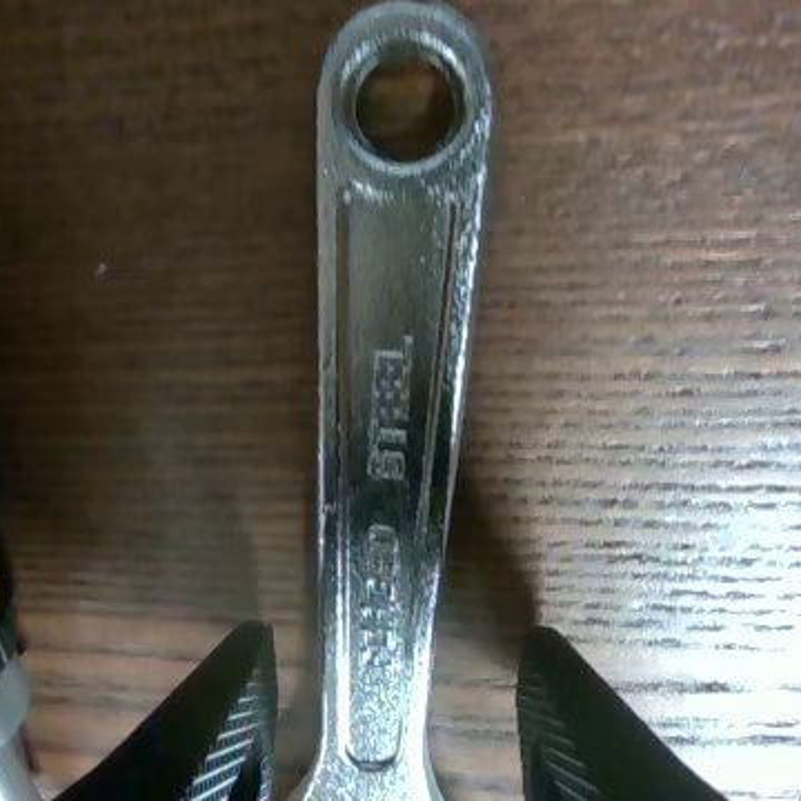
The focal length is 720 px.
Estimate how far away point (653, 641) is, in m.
0.097
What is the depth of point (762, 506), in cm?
8.9
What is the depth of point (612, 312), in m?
0.083
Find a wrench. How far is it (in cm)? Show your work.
Pixel: (399, 334)
Edge pixels: (318, 399), (463, 403)
Span in pixels = √((463 − 318)² + (403 − 399)²) = 145 px
True span ≈ 1.7 cm
Distance from the camera = focal length × true span ÷ span in pixels = 720 × 1.7 ÷ 145 = 8.4 cm
